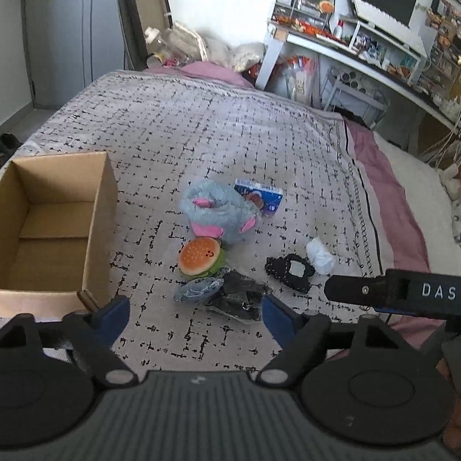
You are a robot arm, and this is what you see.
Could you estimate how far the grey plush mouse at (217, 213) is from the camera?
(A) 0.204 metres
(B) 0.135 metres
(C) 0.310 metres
(C) 0.310 metres
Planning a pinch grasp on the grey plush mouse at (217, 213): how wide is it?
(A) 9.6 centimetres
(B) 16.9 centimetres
(A) 9.6 centimetres
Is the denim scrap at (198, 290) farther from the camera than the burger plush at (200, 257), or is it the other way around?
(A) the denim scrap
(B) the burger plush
(B) the burger plush
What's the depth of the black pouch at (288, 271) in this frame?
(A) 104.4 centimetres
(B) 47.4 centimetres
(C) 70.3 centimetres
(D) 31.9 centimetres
(D) 31.9 centimetres
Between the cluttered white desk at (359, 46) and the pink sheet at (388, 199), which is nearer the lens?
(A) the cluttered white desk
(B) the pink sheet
(B) the pink sheet
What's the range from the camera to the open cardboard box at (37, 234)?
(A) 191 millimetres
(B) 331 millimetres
(B) 331 millimetres
